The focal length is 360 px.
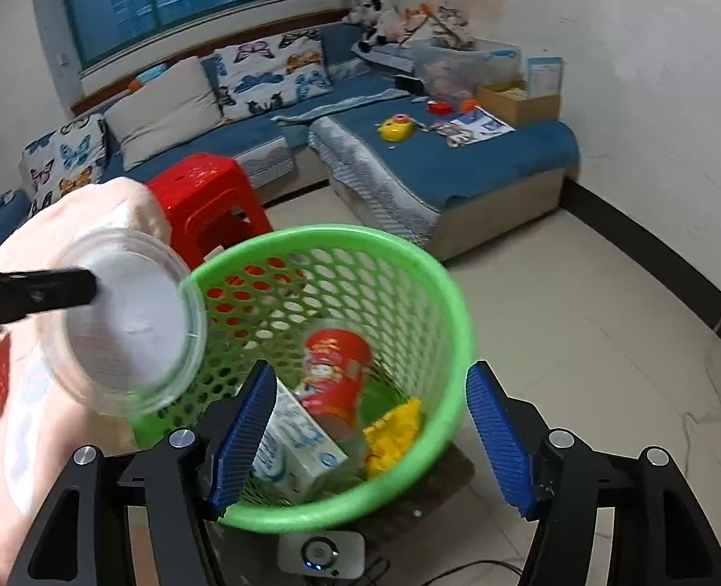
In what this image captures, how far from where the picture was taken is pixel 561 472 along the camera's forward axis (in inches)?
2.51

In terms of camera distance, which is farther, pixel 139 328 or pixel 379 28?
pixel 379 28

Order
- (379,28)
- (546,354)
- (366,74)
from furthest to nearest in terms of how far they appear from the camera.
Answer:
1. (366,74)
2. (379,28)
3. (546,354)

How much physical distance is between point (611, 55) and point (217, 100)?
1820mm

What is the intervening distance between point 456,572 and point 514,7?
5.879ft

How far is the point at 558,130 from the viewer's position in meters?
1.040

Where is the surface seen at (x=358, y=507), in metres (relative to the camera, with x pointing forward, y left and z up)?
(0.163, 0.002, -0.112)

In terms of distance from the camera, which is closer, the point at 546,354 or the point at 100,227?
the point at 100,227

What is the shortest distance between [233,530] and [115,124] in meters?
1.986

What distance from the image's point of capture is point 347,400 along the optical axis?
13.29 inches

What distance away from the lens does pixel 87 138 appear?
135.8 centimetres

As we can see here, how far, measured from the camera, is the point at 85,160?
1375mm

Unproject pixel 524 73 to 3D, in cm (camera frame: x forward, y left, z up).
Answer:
(113.3, -65.8, 88.1)

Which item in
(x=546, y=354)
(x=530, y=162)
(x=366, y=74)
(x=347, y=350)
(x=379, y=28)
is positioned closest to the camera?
(x=347, y=350)

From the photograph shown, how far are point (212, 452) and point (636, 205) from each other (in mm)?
1361

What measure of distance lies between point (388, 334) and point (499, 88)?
1.225 m

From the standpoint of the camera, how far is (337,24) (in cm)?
167.6

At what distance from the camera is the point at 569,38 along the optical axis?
0.844 m

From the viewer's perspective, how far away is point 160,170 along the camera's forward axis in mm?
1357

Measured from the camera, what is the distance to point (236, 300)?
13.69 inches

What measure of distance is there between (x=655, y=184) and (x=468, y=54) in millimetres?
819

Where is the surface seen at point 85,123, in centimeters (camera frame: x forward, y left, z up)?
(133.6, 150.0, 88.2)

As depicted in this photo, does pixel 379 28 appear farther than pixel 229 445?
Yes
